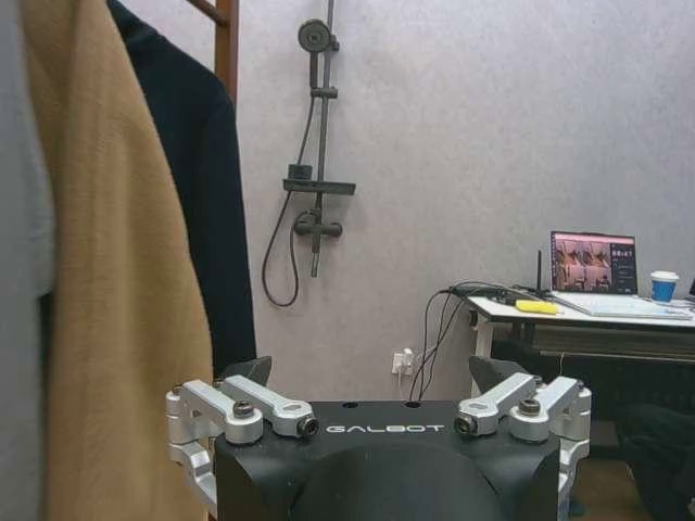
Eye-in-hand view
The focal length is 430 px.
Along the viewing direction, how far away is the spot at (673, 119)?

roughly 1.76m

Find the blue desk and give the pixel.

not in frame

